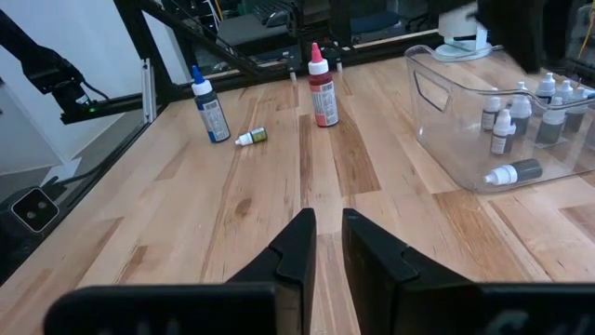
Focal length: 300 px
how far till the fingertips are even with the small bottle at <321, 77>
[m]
0.349

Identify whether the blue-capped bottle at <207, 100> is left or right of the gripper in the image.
left

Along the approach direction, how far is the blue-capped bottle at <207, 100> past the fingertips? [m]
0.369

